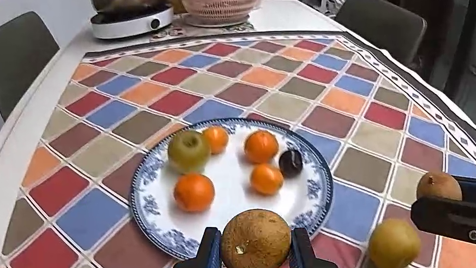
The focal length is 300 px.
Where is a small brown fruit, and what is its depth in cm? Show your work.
Location: (257, 239)
Edge pixels: (220, 243), (290, 243)
Span in pixels = 290 − 220 = 70 px
True span ≈ 2.6 cm
Depth = focal length × true span / span in pixels = 300 × 2.6 / 70 = 11.1 cm
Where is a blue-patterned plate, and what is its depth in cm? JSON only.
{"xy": [302, 202], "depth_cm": 30.1}
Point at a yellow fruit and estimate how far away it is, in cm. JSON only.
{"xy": [394, 241], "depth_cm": 22.6}
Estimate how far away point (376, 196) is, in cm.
32.0
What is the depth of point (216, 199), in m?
0.307
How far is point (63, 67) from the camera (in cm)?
59.3
